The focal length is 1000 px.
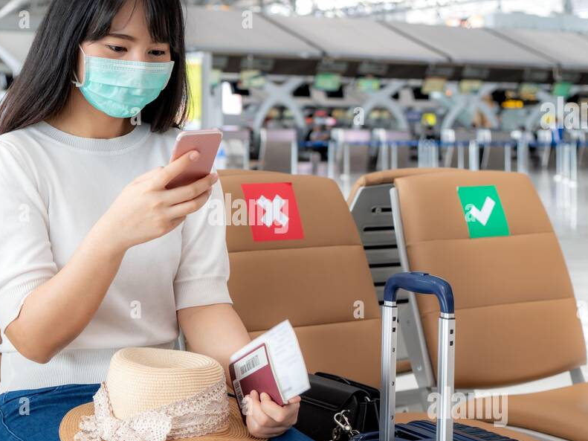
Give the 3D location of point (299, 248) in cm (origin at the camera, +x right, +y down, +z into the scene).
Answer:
(1, 6, 221)

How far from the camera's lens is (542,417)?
6.87 feet

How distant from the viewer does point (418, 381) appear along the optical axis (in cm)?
240

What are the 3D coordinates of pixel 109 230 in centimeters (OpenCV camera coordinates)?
(-25, 1, 133)

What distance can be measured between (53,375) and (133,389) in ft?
0.73

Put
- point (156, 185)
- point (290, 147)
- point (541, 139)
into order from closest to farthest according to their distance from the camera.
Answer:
point (156, 185), point (290, 147), point (541, 139)

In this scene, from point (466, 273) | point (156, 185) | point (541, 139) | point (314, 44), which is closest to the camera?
point (156, 185)

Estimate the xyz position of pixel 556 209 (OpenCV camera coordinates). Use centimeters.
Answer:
(305, -13, 1176)

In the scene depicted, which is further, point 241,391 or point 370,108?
point 370,108

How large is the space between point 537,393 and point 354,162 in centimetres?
1780

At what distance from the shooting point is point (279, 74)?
41.1 feet

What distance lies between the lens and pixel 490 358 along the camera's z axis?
2.37 meters

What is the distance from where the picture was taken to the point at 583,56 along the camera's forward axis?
1433cm

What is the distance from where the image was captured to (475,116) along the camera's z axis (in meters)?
21.0

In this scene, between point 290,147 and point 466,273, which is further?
point 290,147

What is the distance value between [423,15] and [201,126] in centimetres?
2312

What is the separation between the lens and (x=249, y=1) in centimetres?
3136

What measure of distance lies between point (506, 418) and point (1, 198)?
122 cm

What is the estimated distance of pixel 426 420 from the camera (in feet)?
6.08

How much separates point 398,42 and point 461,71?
932 millimetres

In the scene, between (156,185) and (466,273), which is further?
(466,273)

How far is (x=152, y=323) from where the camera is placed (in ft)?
5.12

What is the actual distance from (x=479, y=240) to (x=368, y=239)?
41 centimetres
